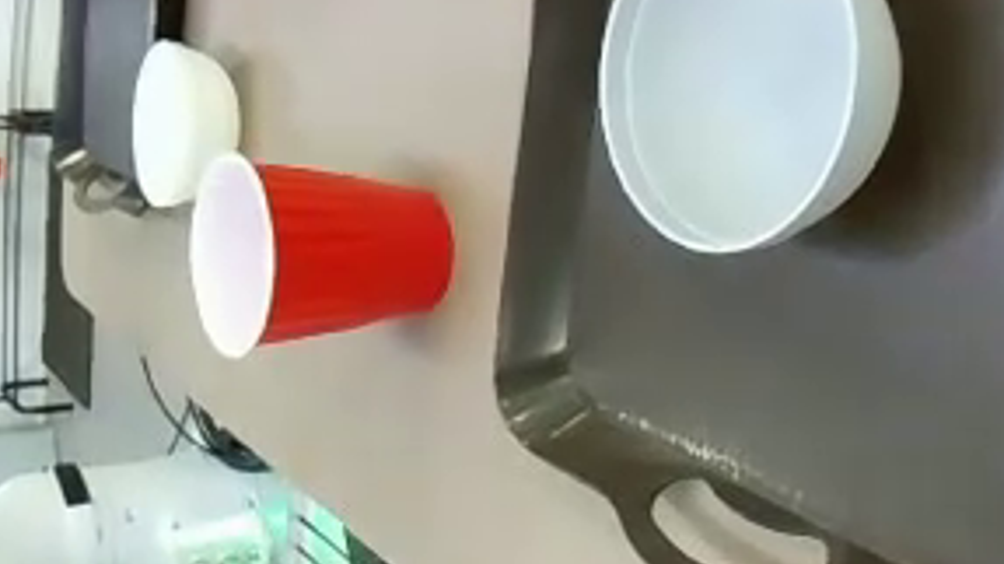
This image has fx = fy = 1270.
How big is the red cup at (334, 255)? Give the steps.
Real span ≈ 13.6 cm
Endpoints: (190, 255), (453, 255)
Apparent span = 453 - 190 = 263 px
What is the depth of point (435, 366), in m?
0.65
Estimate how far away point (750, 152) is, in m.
0.43
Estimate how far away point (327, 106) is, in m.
0.73
